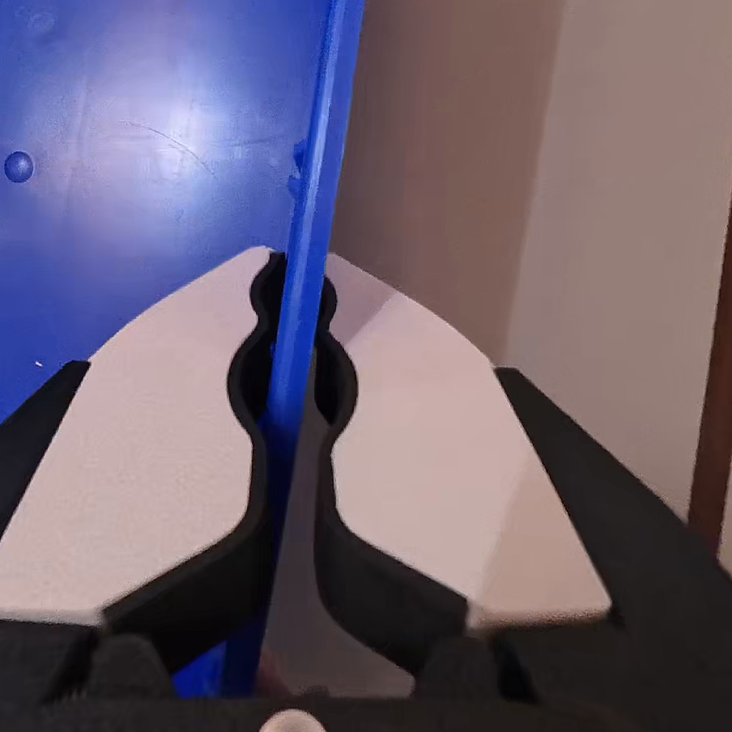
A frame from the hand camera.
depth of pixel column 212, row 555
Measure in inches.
About 3 inches
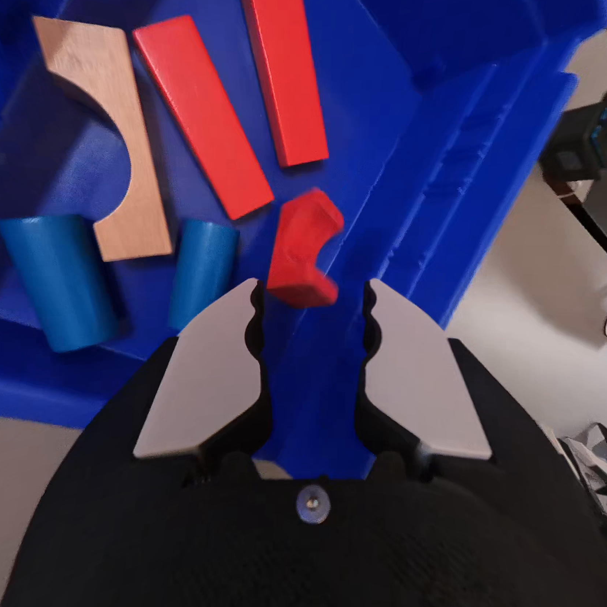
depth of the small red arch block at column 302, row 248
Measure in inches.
About 7 inches
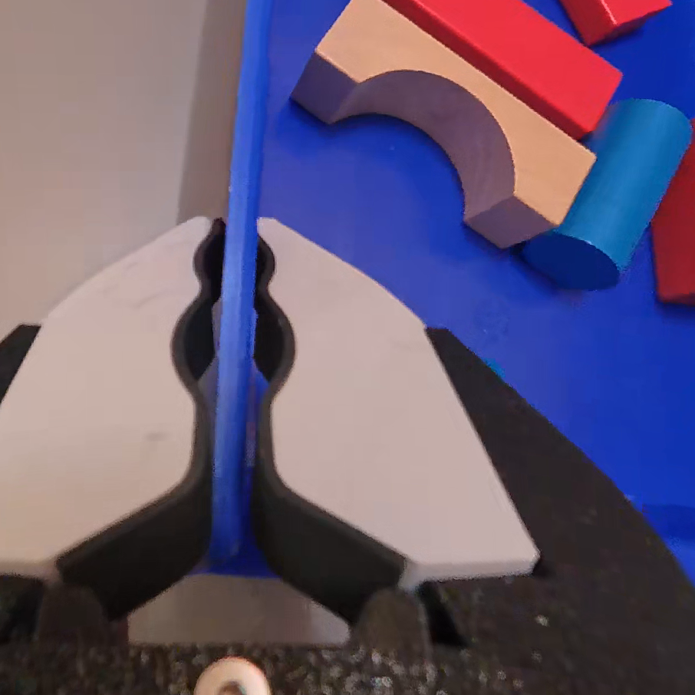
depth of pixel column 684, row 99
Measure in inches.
About 10 inches
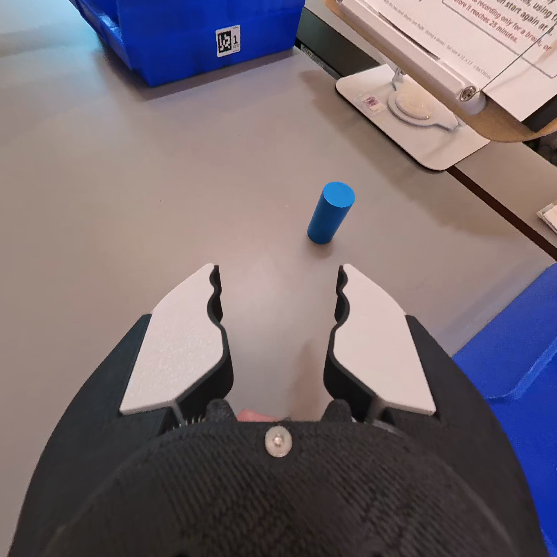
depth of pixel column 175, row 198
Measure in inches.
About 10 inches
